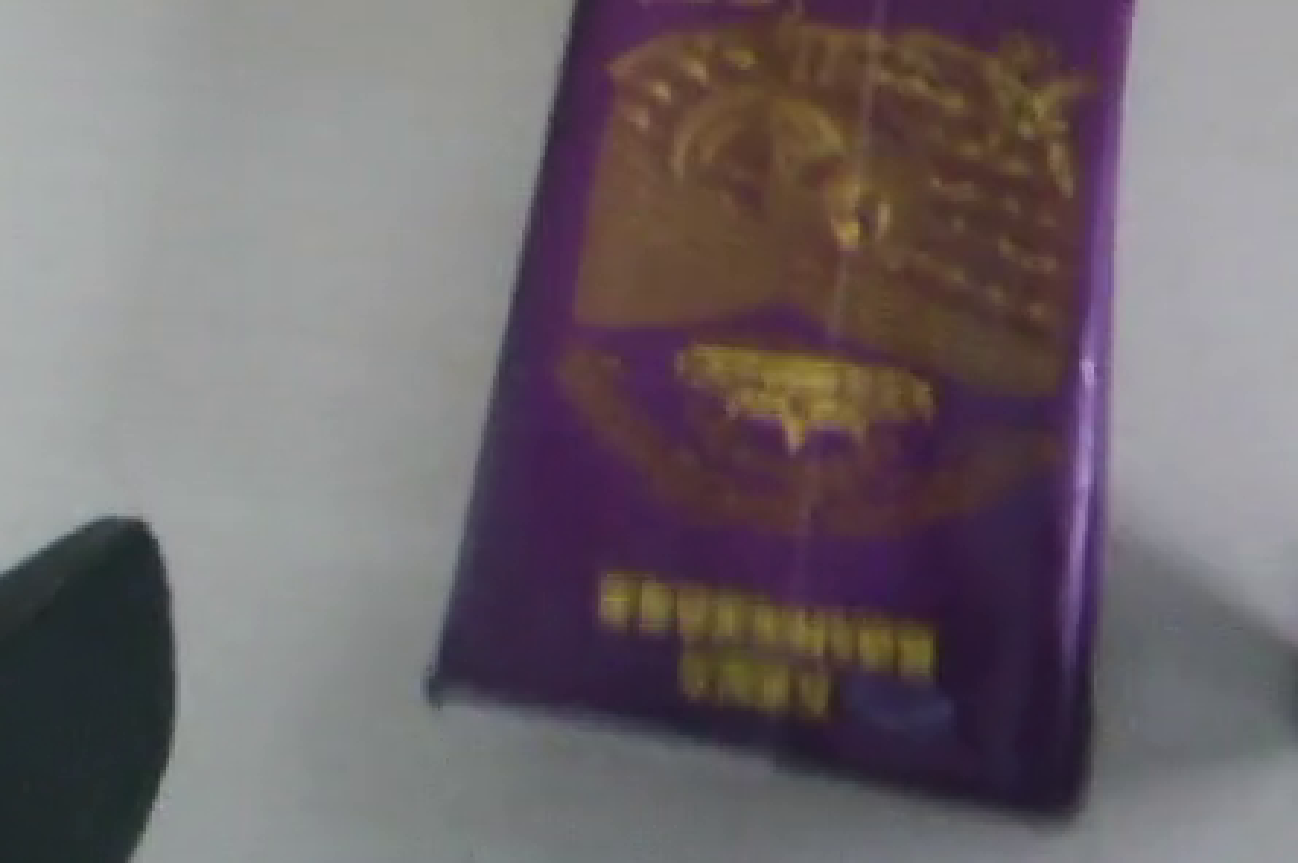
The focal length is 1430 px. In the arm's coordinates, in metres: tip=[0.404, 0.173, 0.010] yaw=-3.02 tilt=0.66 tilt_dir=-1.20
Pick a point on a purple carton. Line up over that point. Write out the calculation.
Purple carton: at (829, 243)
Spot straight below the gripper: (758, 616)
Offset right in the picture ≈ 0.008 m
Offset up in the picture ≈ 0.027 m
Picture right, in the arm's axes = (cos(yaw), sin(yaw)) = (cos(-3.02), sin(-3.02)) = (-0.993, -0.121)
Picture up, in the arm's axes = (-sin(yaw), cos(yaw)) = (0.121, -0.993)
Move = offset right × picture right + offset up × picture up = 0.008 × (-0.993, -0.121) + 0.027 × (0.121, -0.993) = (-0.005, -0.028) m
Goal = tip + move = (0.404, 0.173) + (-0.005, -0.028) = (0.399, 0.145) m
Distance to move = √((-0.005)² + (-0.028)²) = 0.028 m
Lined up already (within 0.02 m)? 0.028 ≥ 0.02, so no
